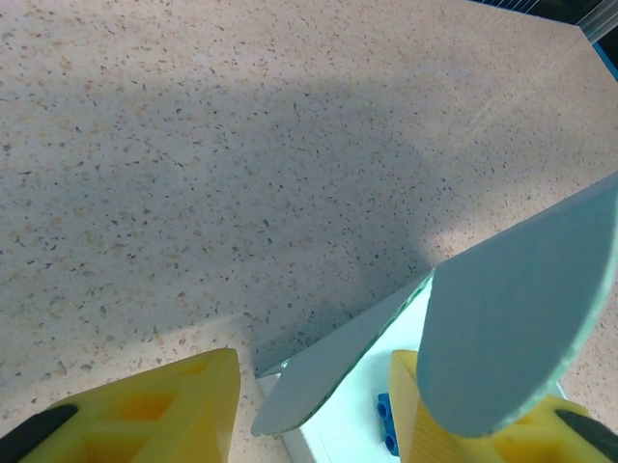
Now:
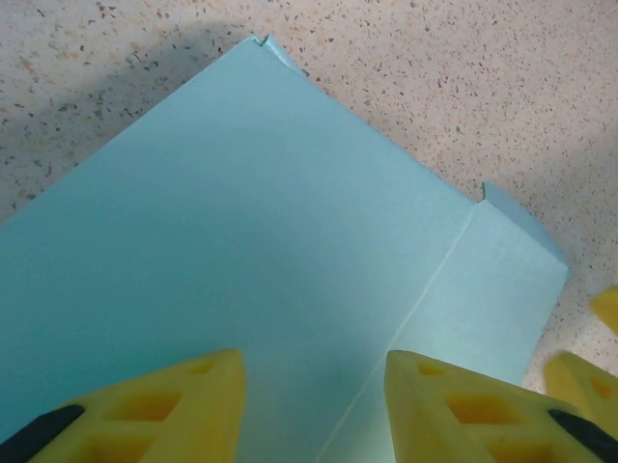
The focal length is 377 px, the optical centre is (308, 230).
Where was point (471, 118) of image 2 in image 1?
[607, 315]
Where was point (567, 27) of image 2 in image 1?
out of view
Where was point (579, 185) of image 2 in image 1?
out of view
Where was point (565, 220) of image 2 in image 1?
out of view
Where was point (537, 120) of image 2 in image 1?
out of view
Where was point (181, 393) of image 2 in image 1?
on the gripper
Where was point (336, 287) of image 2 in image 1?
out of view
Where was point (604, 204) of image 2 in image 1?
out of view
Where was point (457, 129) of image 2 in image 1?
[601, 325]
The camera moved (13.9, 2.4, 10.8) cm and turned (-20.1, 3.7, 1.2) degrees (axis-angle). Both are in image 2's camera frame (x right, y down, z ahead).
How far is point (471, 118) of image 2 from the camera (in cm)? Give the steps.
Same point in image 1: (607, 315)
Lens distortion: small
Corrected for the turn = (607, 315) rotated by (20.1, -3.7, -1.2) degrees = (566, 175)
Disparity in x = 566 − 471 = 95 px
Pixels from centre = 566 − 308 = 258 px
Depth = (focal length × move right − pixels from centre × move ahead) / disparity = (377 × 13.9 − 258 × 10.8) / 95 = (5240.3 − 2786.4) / 95 = 2453.9 / 95 = 25.8 cm
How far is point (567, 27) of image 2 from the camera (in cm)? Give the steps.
Same point in image 1: out of view, so can't triangulate
Estimated depth ≈ 32.2 cm
